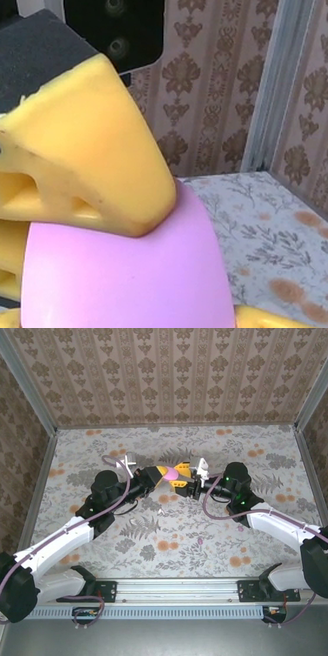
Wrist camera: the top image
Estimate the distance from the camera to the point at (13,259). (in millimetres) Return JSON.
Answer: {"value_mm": 114}
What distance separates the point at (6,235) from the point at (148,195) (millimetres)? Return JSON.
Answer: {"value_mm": 48}
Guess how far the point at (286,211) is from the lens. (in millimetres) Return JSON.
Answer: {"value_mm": 711}
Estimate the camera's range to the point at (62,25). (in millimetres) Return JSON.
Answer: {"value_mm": 115}
